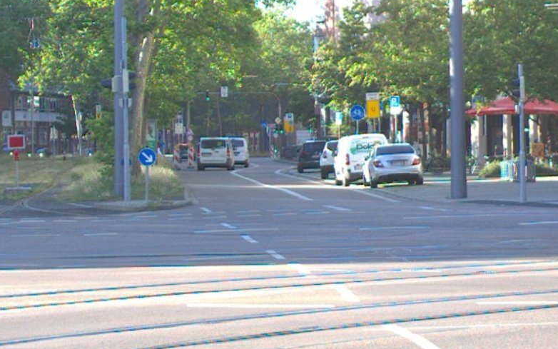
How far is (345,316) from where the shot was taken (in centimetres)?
2163

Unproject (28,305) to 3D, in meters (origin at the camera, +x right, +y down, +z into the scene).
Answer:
(-2.45, 1.27, 24.03)

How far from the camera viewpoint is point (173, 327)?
21009mm

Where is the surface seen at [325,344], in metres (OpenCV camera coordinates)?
(0.36, 1.31, 18.93)

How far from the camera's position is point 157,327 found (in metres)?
21.0

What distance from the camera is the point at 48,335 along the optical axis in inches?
794

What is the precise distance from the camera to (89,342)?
1937 cm

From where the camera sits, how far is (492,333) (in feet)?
64.1

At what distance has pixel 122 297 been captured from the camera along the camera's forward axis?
2514cm

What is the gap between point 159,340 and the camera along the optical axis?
764 inches

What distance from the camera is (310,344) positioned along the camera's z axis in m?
18.9
